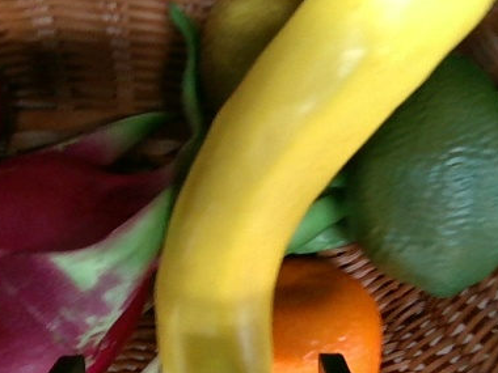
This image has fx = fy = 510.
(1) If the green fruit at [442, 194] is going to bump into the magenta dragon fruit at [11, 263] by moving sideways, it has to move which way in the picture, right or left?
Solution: left
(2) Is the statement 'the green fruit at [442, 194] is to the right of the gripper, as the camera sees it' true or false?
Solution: true
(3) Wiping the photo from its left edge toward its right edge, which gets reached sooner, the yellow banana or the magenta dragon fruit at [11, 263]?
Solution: the magenta dragon fruit
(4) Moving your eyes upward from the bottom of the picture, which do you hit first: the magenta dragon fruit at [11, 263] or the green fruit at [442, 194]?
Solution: the magenta dragon fruit
